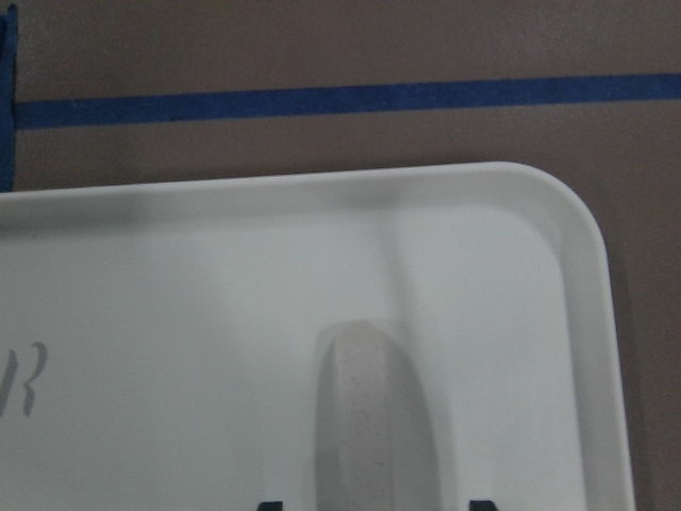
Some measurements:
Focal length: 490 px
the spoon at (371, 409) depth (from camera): 16 cm.
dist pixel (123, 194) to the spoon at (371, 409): 11 cm.
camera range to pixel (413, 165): 17 cm.
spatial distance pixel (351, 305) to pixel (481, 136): 8 cm.
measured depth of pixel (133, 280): 17 cm.
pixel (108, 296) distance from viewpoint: 17 cm.
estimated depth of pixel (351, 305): 17 cm.
